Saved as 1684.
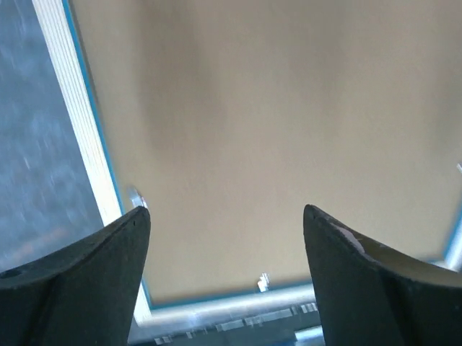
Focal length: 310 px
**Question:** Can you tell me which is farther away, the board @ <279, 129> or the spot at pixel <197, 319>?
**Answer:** spot at pixel <197, 319>

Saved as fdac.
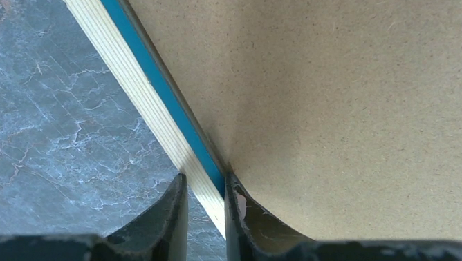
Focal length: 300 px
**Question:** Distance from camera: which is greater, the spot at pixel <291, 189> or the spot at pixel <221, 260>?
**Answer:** spot at pixel <221, 260>

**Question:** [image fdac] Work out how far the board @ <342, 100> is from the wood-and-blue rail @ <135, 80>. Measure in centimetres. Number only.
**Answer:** 8.9

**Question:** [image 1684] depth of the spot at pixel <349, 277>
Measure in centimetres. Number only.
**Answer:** 9.1

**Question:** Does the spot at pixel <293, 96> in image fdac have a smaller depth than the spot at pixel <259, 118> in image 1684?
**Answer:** Yes.

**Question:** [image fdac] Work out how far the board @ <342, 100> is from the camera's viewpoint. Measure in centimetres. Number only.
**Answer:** 11.8

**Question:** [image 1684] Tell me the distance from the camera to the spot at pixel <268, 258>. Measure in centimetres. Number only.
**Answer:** 30.3

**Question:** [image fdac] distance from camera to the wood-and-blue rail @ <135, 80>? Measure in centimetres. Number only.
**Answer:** 13.5

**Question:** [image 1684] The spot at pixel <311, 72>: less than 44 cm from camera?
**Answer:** Yes.

